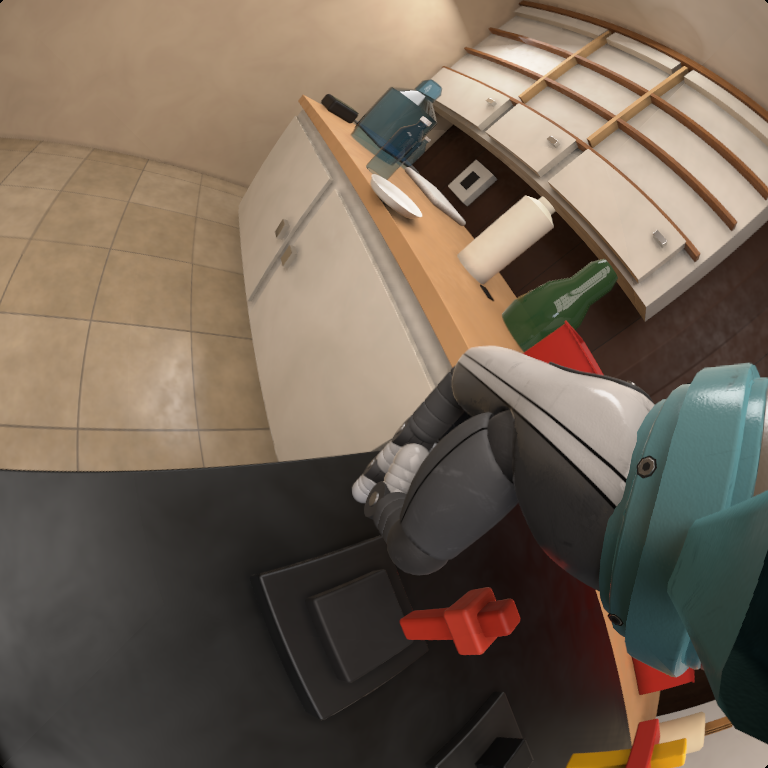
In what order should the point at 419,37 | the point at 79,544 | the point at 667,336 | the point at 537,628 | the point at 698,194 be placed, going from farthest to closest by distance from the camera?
the point at 419,37, the point at 667,336, the point at 698,194, the point at 537,628, the point at 79,544

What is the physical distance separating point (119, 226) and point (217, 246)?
58.8cm

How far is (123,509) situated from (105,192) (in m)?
2.090

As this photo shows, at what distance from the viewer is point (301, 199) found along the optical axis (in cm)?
110.8

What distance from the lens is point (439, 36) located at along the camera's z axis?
1.319m

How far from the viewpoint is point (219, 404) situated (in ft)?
3.744

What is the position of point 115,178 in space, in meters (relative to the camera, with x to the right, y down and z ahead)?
(-1.621, -1.240, 1.206)

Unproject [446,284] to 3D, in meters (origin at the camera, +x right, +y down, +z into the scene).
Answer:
(0.141, -0.225, 0.704)

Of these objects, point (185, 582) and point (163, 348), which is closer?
point (185, 582)

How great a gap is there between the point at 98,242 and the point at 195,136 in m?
1.142

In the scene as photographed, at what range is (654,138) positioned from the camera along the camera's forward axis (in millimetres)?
797

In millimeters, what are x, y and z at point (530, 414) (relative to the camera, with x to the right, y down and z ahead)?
(35, 7, 72)

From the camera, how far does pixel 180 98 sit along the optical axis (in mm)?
1208

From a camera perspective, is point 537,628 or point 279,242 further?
point 279,242

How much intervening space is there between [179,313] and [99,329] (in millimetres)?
374

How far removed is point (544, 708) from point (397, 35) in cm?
290.1

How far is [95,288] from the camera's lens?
3.066 ft

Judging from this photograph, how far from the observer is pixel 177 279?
1.266 meters

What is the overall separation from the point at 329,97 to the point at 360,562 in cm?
207.3

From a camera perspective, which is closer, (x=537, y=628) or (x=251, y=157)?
(x=537, y=628)

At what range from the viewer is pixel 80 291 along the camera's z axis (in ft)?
2.874

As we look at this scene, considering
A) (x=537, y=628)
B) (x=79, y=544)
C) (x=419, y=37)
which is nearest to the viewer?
(x=79, y=544)

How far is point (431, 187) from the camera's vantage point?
1.420 metres
